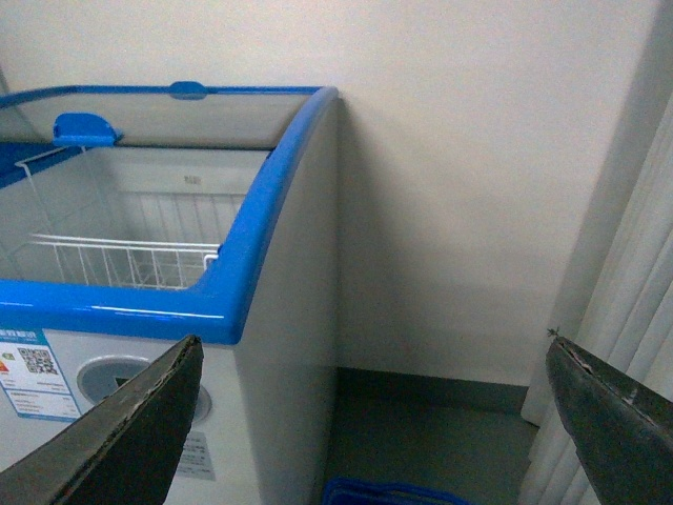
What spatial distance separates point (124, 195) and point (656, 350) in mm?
915

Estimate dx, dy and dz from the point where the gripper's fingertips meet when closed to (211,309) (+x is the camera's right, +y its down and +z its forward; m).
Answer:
(-0.091, 0.012, 0.179)

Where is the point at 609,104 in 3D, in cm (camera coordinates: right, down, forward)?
(41.6, -23.3, 63.3)

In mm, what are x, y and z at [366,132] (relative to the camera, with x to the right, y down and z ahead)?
(51, -216, 721)

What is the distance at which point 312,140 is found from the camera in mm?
520

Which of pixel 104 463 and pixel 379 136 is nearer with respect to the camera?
pixel 104 463

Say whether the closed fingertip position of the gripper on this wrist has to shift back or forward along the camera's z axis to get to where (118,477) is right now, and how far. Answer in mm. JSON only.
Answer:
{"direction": "back", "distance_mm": 31}

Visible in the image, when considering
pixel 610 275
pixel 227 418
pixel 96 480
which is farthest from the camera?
pixel 610 275

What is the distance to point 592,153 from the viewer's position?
0.67 meters

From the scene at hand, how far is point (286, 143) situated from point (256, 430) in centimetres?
29.6

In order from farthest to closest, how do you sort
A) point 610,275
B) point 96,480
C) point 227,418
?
point 610,275 > point 227,418 > point 96,480

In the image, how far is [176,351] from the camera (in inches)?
3.52

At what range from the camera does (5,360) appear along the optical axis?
1.056 ft

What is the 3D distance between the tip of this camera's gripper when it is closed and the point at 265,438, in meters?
0.32

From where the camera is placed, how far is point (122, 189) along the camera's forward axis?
0.82 meters

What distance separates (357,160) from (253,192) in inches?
14.96

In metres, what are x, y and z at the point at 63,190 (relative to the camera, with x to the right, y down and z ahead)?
(-0.470, -0.115, 0.713)

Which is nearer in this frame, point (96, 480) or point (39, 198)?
point (96, 480)

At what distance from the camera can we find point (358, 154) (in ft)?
2.44

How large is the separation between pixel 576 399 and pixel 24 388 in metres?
0.40

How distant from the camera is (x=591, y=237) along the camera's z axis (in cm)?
73.9

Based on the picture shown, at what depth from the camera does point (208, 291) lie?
0.29m

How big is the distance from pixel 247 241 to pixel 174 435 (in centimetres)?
25.6

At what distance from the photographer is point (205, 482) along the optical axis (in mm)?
373

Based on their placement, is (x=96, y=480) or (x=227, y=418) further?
(x=227, y=418)

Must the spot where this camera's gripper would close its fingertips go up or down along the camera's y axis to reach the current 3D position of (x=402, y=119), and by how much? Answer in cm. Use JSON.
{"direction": "up", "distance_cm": 25.4}
